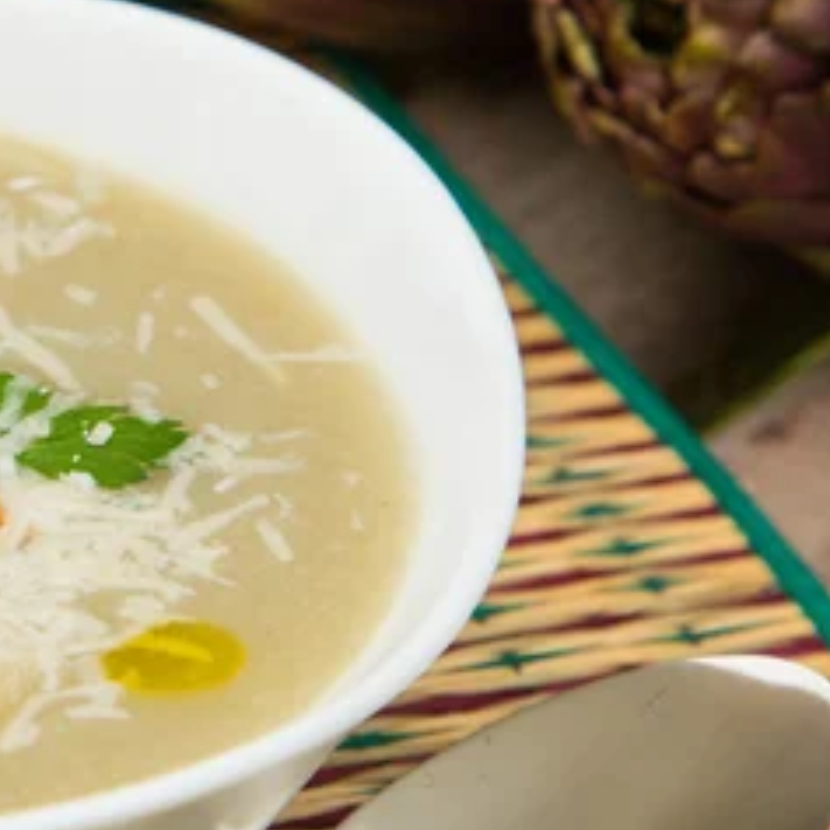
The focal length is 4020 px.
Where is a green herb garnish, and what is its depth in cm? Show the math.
Location: (103, 446)
Edges: (19, 453), (183, 439)
Apparent span = √((183 − 19)² + (453 − 439)²) = 165 px
Actual span ≈ 1.9 cm
Depth = focal length × actual span ÷ apparent span = 4020 × 1.9 ÷ 165 = 46.3 cm
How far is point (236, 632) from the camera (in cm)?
43.1
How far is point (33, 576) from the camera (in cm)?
43.2
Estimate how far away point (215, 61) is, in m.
0.507
